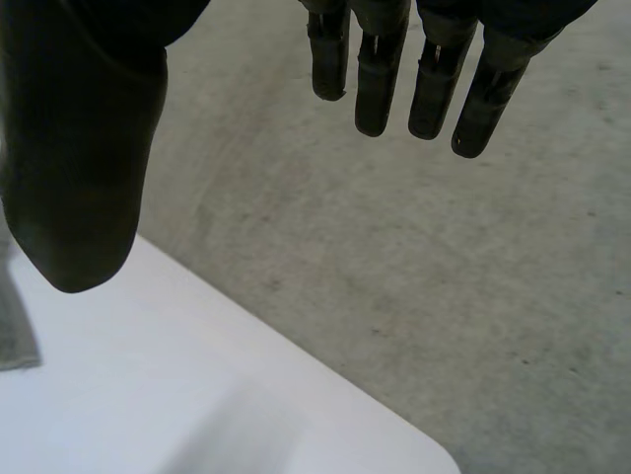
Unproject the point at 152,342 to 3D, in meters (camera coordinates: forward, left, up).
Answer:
(0.522, 0.216, -0.146)

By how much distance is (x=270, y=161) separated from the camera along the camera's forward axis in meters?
0.700

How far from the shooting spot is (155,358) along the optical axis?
0.497 metres

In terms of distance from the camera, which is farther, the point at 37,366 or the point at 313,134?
the point at 313,134

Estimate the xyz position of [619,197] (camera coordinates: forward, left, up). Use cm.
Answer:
(59.3, -47.5, 5.5)

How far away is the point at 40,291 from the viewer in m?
0.489

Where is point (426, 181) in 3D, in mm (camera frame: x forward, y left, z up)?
(650, -191, 88)

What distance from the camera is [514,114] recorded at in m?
0.611

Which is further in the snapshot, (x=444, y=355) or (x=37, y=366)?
(x=444, y=355)

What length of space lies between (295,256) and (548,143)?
454mm

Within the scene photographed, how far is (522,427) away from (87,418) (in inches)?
26.23

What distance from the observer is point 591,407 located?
636 mm

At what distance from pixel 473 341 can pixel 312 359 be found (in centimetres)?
28.5

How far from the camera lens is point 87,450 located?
35.1 cm

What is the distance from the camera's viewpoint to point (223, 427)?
18.08 inches

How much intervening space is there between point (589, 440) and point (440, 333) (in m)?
0.297

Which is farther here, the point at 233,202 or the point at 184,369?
the point at 233,202

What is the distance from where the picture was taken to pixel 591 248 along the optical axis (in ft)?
1.998

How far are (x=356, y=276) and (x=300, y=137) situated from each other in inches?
10.36

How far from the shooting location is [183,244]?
0.754m

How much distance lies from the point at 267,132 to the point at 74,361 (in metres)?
0.458
